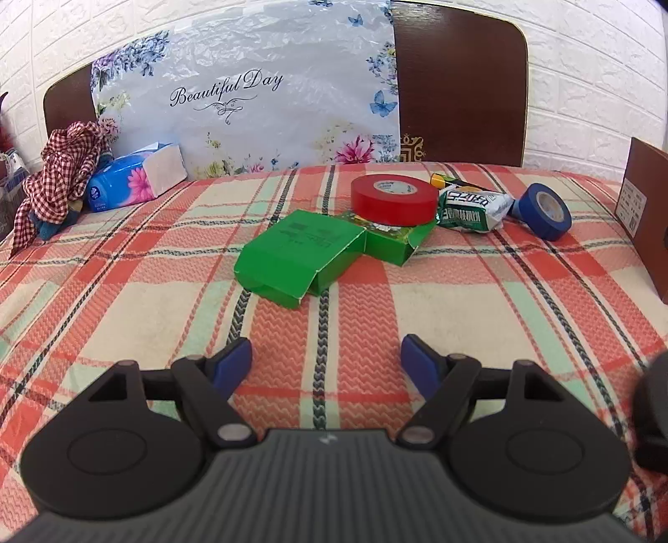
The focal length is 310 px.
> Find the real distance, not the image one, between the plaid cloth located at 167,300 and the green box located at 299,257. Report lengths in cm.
9.7 centimetres or so.
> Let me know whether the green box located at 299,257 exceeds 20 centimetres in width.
no
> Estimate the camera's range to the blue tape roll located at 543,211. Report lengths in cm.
About 22.9 centimetres.
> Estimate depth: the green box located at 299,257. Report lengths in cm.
That's 18.9 centimetres.
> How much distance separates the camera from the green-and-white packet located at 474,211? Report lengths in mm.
Maybe 230 millimetres.
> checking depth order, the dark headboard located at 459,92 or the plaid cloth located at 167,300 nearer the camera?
Looks like the plaid cloth.
